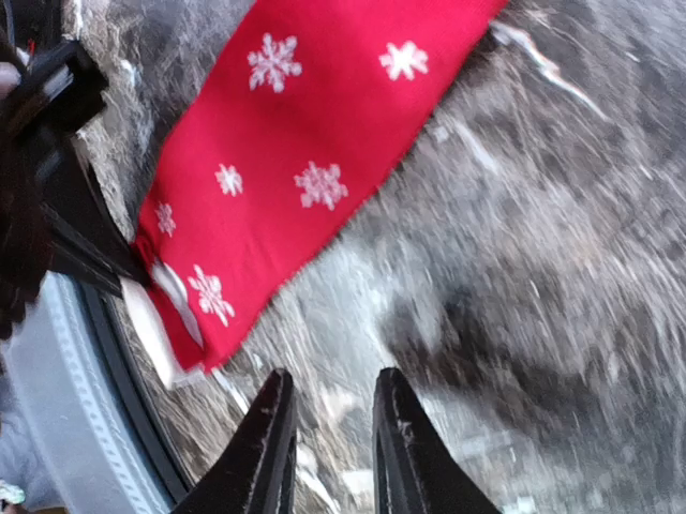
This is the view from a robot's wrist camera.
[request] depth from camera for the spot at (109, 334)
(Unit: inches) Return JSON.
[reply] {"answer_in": 8}
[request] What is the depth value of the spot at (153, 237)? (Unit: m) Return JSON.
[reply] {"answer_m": 0.16}
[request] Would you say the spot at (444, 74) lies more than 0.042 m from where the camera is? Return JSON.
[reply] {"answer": true}
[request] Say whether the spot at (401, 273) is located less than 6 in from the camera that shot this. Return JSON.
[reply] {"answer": true}
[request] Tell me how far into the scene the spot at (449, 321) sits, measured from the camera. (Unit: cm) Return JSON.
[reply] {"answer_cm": 10}
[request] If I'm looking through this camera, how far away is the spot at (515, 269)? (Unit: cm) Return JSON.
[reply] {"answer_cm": 9}
